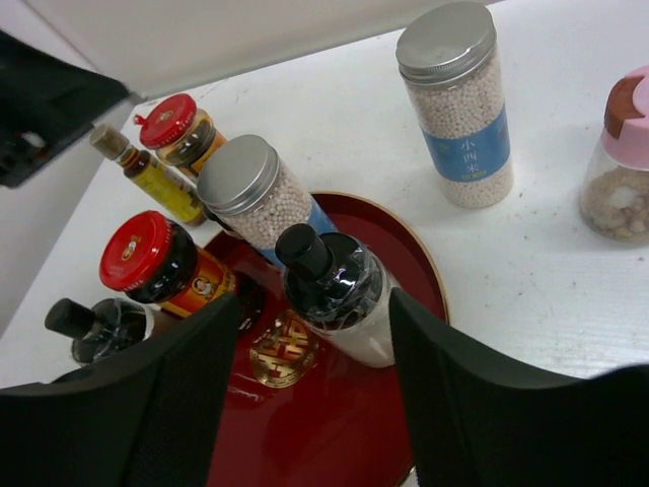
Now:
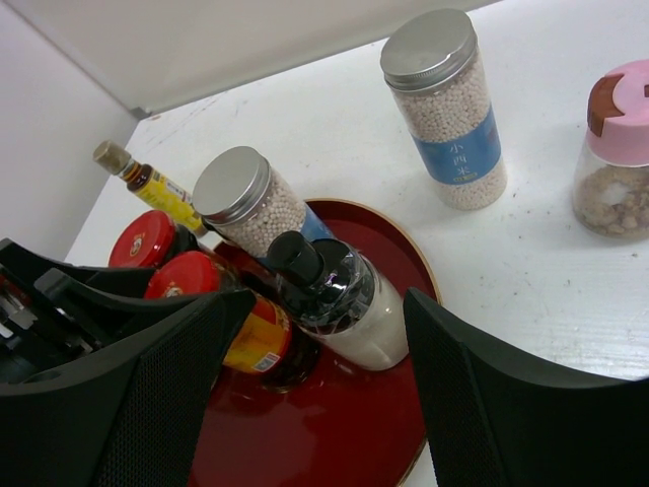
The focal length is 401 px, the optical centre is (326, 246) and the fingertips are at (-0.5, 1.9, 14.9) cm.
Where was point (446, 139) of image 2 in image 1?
[458, 135]
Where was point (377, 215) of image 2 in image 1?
[382, 210]
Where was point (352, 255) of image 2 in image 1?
[361, 250]
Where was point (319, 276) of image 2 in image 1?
[328, 271]
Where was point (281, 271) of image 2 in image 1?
[290, 264]
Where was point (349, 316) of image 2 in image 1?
[357, 312]
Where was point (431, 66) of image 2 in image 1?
[449, 59]
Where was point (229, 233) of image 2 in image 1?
[233, 224]
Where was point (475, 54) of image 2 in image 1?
[493, 49]
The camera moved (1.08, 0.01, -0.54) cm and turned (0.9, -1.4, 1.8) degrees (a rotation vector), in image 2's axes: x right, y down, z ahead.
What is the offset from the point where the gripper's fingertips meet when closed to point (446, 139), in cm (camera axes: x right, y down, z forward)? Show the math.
Same point in image 1: (458, 135)
Lens distortion: small
With the camera's turn undone = (458, 135) rotated by (-0.9, 1.4, -1.8) degrees = (465, 137)
Parallax in x = 465 - 446 = 19 px
Pixels from centre = 465 - 326 = 139 px
Depth = (focal length × move right - pixels from centre × move ahead) / parallax = (401 × 1.08 - 139 × (-0.54)) / 19 = (433.08 - (-75.06)) / 19 = 508.14 / 19 = 26.7 cm
Right of the camera = (x - centre x) × depth / focal length = (446 - 326) × 26.7 / 401 = 8.0 cm
Down from the camera = (y - centre y) × depth / focal length = (139 - 246) × 26.7 / 401 = -7.1 cm
Offset = (right, down, depth) - fingertips = (8.0, -7.1, 26.7) - (-0.5, 1.9, 14.9) = (8.5, -9.0, 11.8) cm
Is that point where the fingertips would close? no
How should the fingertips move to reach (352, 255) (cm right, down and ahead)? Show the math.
Same point in image 1: (361, 250)
Lens distortion: small
With the camera's turn undone = (361, 250) rotated by (-0.9, 1.4, -1.8) degrees = (371, 255)
Parallax in x = 371 - 352 = 19 px
Pixels from centre = 371 - 326 = 45 px
Depth = (focal length × move right - pixels from centre × move ahead) / parallax = (401 × 1.08 - 45 × (-0.54)) / 19 = (433.08 - (-24.3)) / 19 = 457.38 / 19 = 24.1 cm
Right of the camera = (x - centre x) × depth / focal length = (352 - 326) × 24.1 / 401 = 1.6 cm
Down from the camera = (y - centre y) × depth / focal length = (255 - 246) × 24.1 / 401 = 0.5 cm
Offset = (right, down, depth) - fingertips = (1.6, 0.5, 24.1) - (-0.5, 1.9, 14.9) = (2.1, -1.4, 9.2) cm
Is that point where the fingertips would close? no
